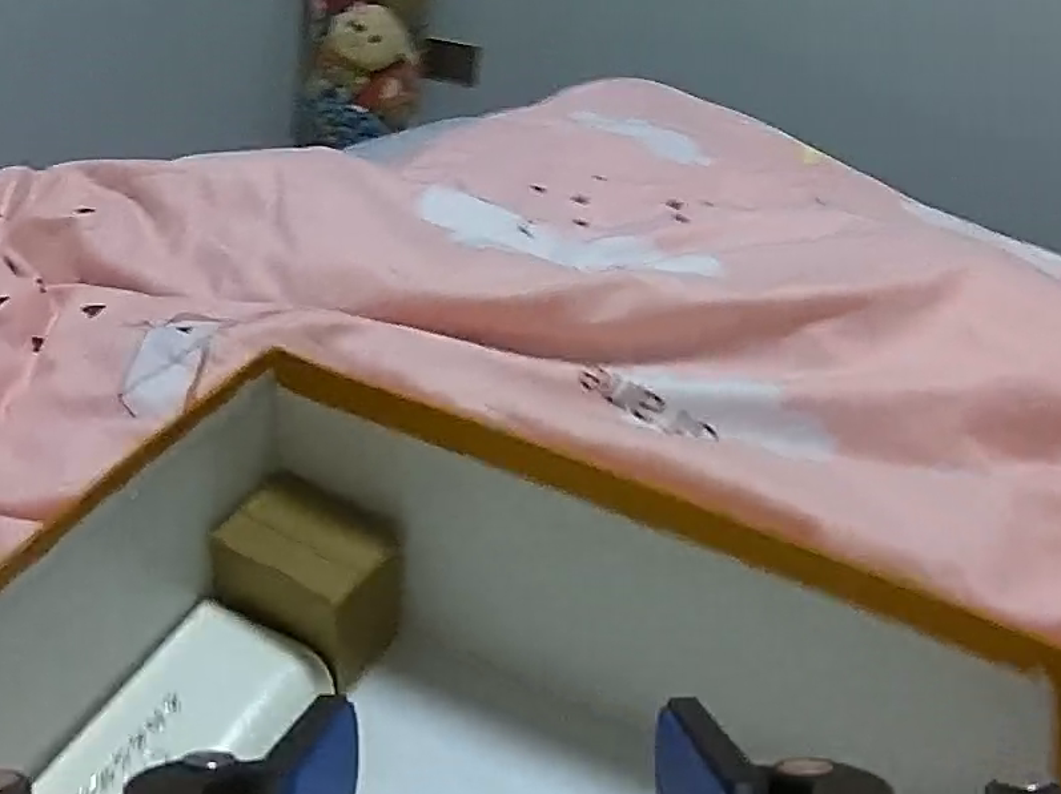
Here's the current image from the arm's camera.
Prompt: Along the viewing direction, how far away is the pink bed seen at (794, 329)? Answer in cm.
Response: roughly 59.9 cm

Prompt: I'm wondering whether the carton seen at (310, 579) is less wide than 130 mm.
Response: yes

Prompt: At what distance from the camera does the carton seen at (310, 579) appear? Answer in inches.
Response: roughly 14.3 in

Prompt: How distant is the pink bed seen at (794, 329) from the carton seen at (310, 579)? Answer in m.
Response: roughly 0.369 m

